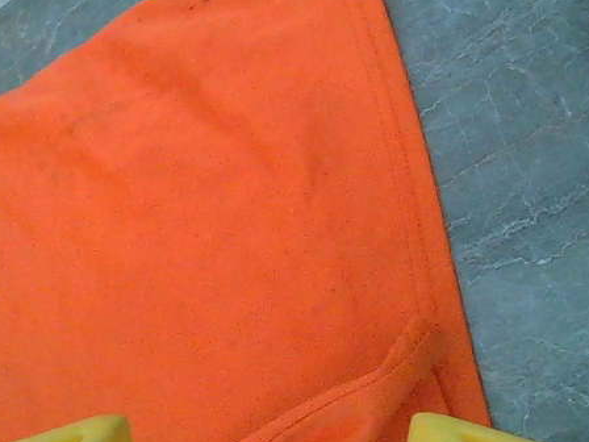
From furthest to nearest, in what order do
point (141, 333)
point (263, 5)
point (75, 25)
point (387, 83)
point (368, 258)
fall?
1. point (75, 25)
2. point (263, 5)
3. point (141, 333)
4. point (387, 83)
5. point (368, 258)

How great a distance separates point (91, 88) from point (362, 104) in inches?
8.40

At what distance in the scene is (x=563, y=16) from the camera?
0.223 m

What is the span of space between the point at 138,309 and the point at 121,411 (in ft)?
0.182

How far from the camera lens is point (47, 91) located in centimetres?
38.7

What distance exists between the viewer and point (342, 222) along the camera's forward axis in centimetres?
24.1

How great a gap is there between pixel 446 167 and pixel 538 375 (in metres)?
0.091

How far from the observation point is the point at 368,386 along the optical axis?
0.591 ft

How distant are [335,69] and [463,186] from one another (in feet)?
0.309

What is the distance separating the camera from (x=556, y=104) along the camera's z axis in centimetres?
21.3

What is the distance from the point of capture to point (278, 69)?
0.288 metres

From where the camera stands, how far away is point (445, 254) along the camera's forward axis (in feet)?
0.704

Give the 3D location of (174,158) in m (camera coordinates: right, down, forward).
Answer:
(-0.072, -0.037, 0.306)

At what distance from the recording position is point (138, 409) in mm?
264

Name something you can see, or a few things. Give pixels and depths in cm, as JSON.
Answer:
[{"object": "hem", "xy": [420, 196], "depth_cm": 22.7}]

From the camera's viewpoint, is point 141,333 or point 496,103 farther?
point 141,333

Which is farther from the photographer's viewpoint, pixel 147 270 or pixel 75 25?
pixel 75 25

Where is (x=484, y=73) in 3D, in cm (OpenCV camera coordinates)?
(8.3, -6.4, 23.2)
